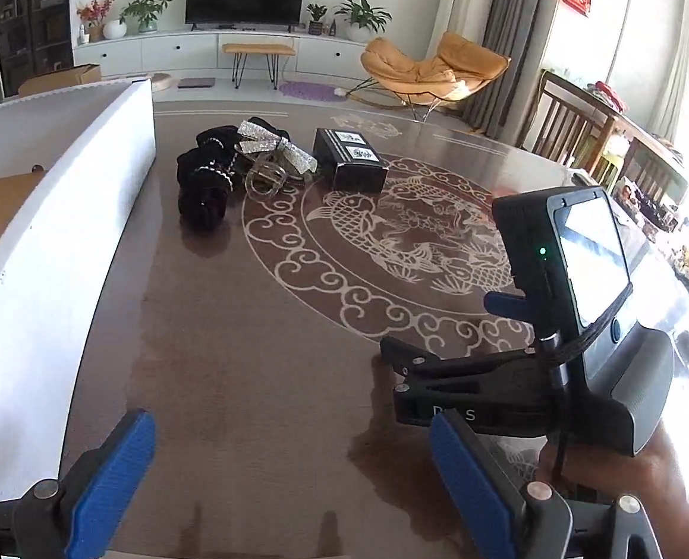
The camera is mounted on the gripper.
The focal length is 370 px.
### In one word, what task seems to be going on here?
Sorting

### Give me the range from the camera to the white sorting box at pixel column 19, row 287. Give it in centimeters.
About 11.3 cm

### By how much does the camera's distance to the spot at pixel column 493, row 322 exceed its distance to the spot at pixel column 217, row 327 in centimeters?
About 6.2 cm

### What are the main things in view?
A white open box, a dark fuzzy hair accessory, a small black box, a handheld gripper with a screen, and an orange chair, a low white cabinet and plants in the background.

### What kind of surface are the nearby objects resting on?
They are on a glossy brown table decorated with a round, ornate pattern.

